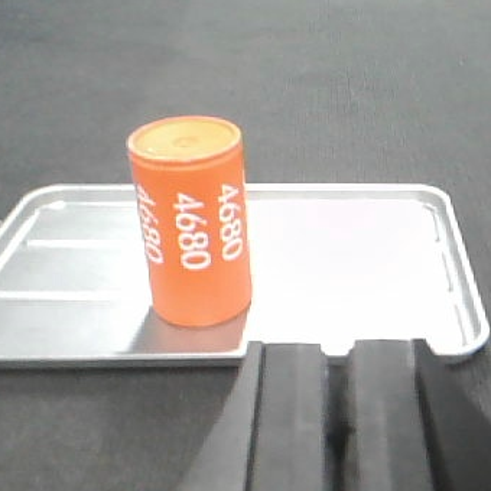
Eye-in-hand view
**width of the orange capacitor less than 73 mm?
1) Yes
2) No**
1

**Which way across the photo must the tray near (353, 260) be dragged so that it reaches the orange capacitor? Choose right or left.
1) left
2) right**
1

**In this photo, which way must the tray near (353, 260) travel vertically to reach the orange capacitor: up or down?
1) down
2) up**
2

